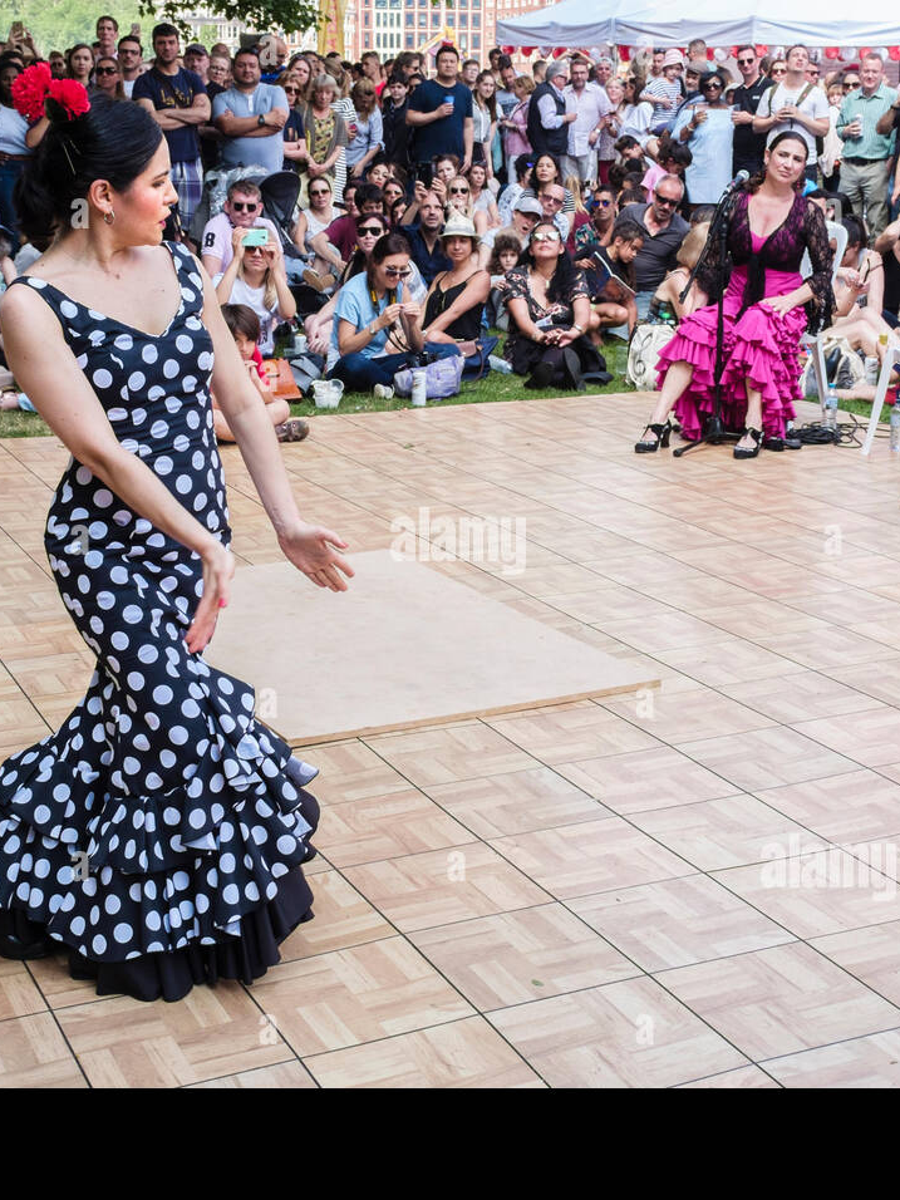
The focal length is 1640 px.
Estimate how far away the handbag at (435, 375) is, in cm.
927.3
